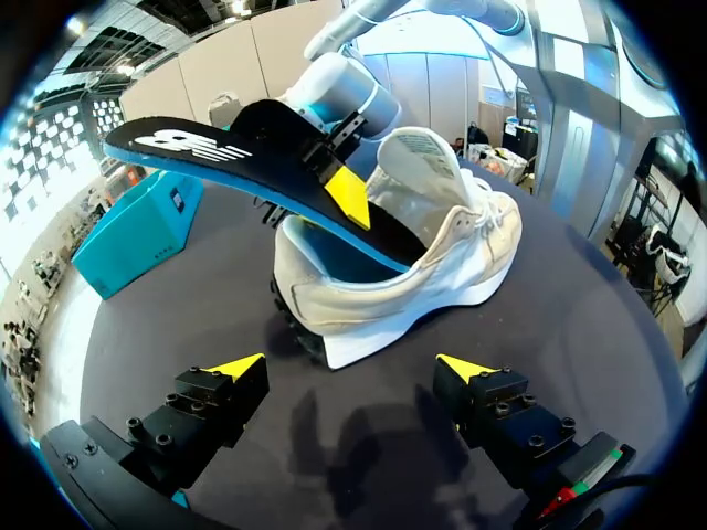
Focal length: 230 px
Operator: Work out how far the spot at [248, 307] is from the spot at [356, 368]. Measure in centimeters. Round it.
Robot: 15 cm
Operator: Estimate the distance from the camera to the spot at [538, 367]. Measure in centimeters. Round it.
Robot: 15 cm
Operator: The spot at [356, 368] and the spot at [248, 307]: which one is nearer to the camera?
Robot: The spot at [356, 368]
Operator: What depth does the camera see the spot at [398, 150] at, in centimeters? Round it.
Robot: 16 cm
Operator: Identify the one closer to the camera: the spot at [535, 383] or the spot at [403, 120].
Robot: The spot at [535, 383]
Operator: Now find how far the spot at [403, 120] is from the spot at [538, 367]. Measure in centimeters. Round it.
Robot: 253 cm
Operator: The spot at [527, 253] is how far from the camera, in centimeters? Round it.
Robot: 24 cm
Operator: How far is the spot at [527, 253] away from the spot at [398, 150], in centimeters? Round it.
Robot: 22 cm
